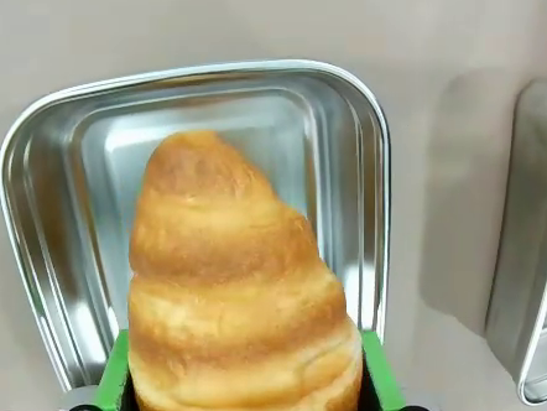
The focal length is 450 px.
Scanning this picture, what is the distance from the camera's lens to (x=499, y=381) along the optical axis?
276 mm

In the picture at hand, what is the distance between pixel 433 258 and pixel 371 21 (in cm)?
12.5

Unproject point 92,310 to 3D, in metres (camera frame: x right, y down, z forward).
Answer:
(-0.083, 0.048, 0.189)

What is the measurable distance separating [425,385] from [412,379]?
0.013m

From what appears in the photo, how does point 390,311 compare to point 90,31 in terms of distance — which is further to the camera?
point 390,311

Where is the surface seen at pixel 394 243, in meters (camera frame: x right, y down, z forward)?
(0.061, 0.019, 0.221)

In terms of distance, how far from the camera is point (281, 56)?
0.183m

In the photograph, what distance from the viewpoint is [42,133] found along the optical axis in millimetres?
143

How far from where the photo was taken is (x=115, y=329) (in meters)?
0.204

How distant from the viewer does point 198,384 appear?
0.095 meters

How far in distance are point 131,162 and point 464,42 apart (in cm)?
16.5

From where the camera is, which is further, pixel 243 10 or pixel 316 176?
pixel 316 176

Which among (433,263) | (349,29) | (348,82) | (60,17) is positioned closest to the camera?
(348,82)

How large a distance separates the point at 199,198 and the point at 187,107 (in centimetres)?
9.1

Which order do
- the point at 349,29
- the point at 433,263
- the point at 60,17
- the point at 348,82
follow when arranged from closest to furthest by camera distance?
1. the point at 348,82
2. the point at 60,17
3. the point at 349,29
4. the point at 433,263

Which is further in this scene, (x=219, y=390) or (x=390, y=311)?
(x=390, y=311)

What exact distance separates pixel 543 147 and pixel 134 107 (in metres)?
0.183

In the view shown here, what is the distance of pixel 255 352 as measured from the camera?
95 mm

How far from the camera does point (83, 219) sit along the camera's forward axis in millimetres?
184

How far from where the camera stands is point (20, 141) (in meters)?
0.127

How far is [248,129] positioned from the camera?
186 mm

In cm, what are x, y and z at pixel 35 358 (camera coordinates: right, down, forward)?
(-12.9, 8.3, 20.9)
